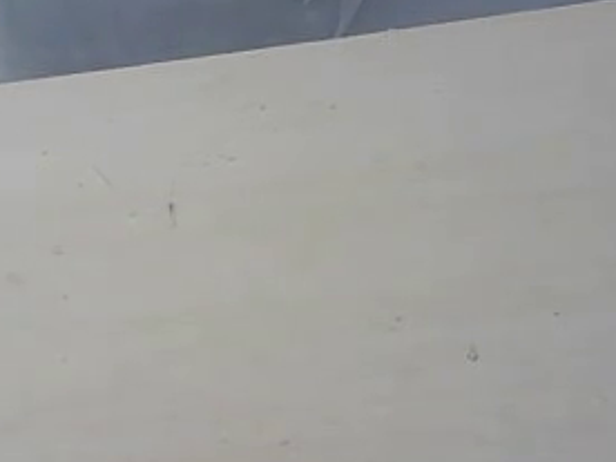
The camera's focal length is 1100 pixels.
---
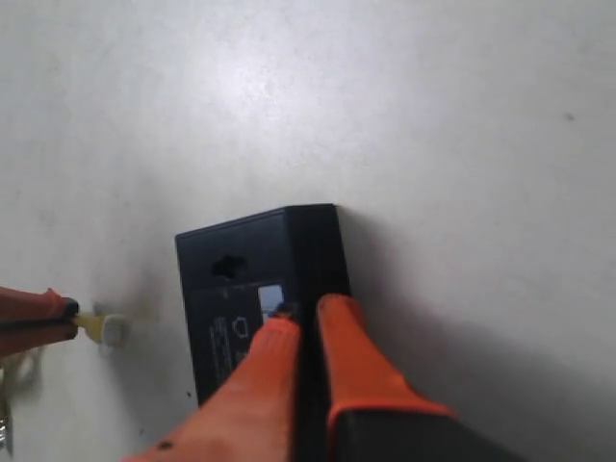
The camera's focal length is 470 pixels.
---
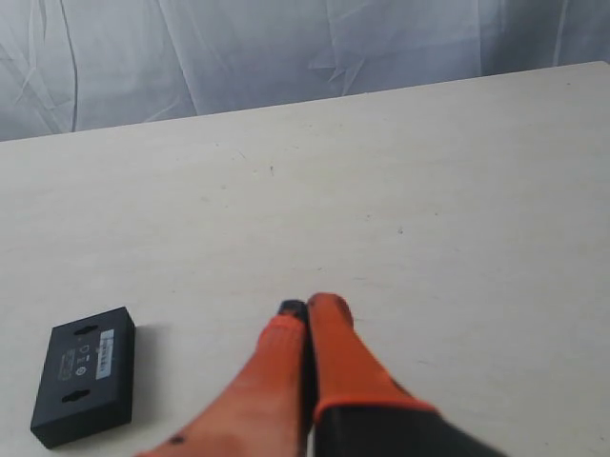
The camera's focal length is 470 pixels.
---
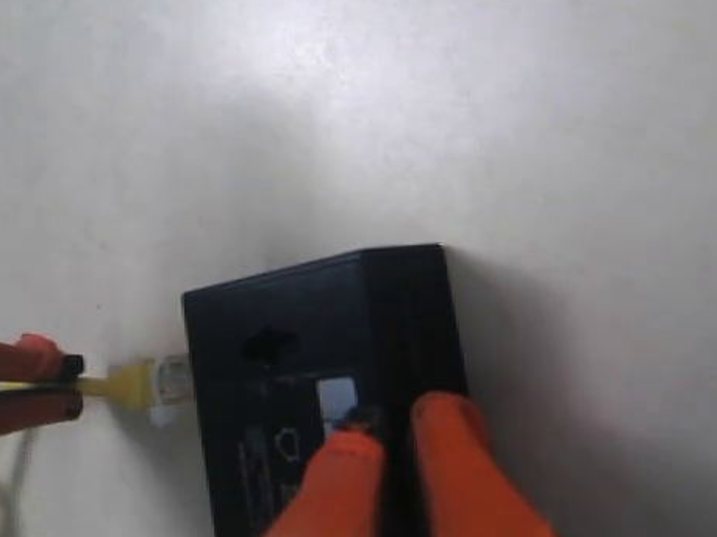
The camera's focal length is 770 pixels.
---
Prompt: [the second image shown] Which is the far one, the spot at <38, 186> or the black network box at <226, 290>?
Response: The spot at <38, 186>

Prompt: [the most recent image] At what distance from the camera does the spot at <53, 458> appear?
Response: ~25.2 cm

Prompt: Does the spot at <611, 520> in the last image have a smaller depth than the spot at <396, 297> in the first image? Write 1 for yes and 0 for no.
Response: 1

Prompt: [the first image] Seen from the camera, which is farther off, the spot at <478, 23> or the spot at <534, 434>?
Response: The spot at <478, 23>

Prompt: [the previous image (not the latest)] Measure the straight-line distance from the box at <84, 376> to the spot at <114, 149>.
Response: ~39.8 cm

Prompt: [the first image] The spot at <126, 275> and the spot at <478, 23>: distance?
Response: ~28.9 cm

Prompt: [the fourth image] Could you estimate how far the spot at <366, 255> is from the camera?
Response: ~11.8 cm

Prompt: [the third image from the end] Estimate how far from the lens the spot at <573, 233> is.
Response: ~10.2 cm

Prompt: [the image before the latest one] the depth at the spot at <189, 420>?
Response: ~29.4 cm

